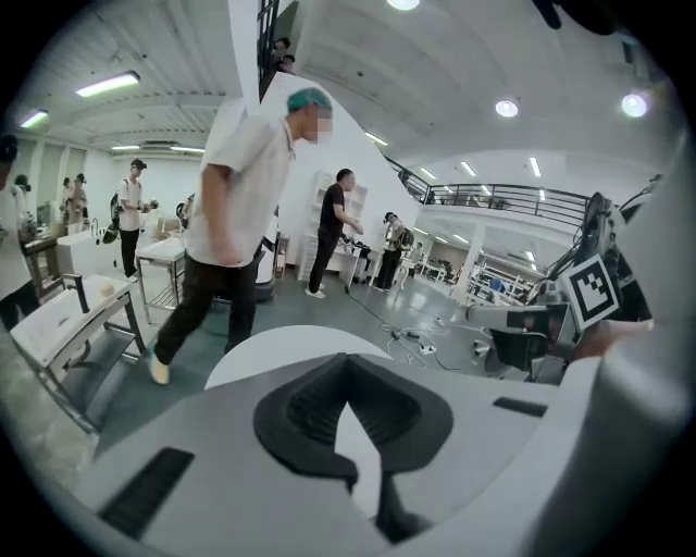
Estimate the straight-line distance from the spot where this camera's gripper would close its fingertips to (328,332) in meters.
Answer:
0.446

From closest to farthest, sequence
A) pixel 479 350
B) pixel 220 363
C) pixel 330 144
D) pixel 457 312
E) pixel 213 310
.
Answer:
pixel 220 363, pixel 213 310, pixel 479 350, pixel 330 144, pixel 457 312

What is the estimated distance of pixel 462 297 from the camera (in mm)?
4173

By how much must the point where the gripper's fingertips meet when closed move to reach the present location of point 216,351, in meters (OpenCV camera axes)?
(-0.938, 0.502, 0.825)

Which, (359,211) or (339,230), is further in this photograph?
(359,211)

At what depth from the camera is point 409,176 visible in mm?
5029

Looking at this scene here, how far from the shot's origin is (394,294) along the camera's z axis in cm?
332.9

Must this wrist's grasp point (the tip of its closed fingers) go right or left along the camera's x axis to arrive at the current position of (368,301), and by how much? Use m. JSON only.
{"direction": "right", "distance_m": 0.340}

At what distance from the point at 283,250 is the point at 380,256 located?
1.936 metres

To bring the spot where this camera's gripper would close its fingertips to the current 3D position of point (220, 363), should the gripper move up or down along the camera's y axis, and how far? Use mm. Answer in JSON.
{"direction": "down", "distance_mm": 146}

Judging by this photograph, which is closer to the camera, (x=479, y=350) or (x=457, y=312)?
(x=479, y=350)

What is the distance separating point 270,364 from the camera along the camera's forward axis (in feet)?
1.147

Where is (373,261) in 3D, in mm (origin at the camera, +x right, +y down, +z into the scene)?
(572, -281, 3421)

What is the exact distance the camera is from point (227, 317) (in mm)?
1308

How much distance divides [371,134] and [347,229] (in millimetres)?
5695

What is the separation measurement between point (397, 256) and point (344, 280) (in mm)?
1176

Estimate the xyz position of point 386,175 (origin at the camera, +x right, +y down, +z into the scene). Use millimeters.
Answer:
(837, -2070, 3065)

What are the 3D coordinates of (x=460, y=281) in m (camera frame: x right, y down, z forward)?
(3.345, 0.186, 4.246)

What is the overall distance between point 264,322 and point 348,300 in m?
1.299

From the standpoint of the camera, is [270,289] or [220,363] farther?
[270,289]

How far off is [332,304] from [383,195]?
8.121 ft

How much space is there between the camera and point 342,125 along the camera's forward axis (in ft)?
7.669

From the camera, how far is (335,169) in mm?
2608

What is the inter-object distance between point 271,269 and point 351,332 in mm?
1140

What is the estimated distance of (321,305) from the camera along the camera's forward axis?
6.854 feet

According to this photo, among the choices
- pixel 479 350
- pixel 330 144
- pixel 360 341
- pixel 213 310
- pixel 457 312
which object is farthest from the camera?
pixel 457 312

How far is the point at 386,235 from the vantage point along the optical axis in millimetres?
3363
